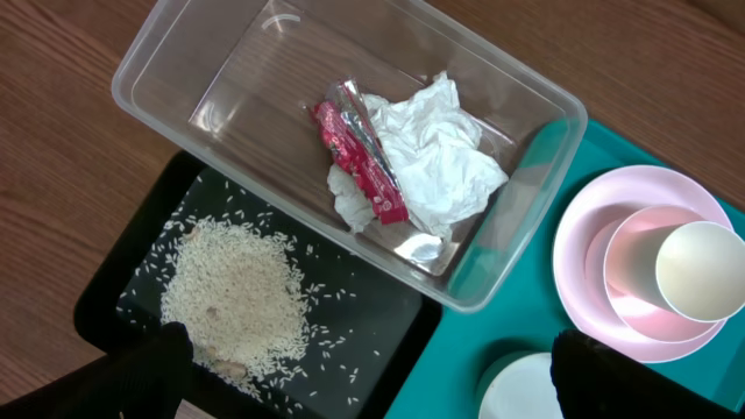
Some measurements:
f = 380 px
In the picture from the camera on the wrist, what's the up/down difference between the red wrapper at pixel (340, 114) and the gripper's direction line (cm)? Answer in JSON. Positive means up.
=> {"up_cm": 0.4}
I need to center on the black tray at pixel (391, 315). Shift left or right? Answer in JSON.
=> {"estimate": "right"}
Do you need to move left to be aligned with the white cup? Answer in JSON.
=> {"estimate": false}
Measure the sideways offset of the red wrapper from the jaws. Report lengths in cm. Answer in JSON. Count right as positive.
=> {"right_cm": -2.9}
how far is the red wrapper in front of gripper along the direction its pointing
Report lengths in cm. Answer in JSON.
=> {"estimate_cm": 25.4}
